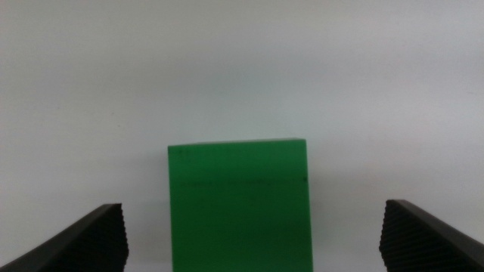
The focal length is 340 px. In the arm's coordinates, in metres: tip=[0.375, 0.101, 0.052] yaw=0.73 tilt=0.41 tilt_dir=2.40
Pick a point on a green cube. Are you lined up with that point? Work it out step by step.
Green cube: at (238, 203)
Spot straight below the gripper: (258, 230)
Offset right in the picture ≈ -0.007 m
Offset up in the picture ≈ 0.010 m
Picture right, in the arm's axes = (cos(yaw), sin(yaw)) = (cos(0.73), sin(0.73)) = (0.745, 0.667)
Picture up, in the arm's axes = (-sin(yaw), cos(yaw)) = (-0.667, 0.745)
Move = offset right × picture right + offset up × picture up = -0.007 × (0.745, 0.667) + 0.010 × (-0.667, 0.745) = (-0.012, 0.003) m
Goal = tip + move = (0.375, 0.101) + (-0.012, 0.003) = (0.363, 0.104) m
Distance to move = √((-0.012)² + 0.003²) = 0.012 m
Lined up (within 0.02 m)? 0.012 < 0.02, so yes
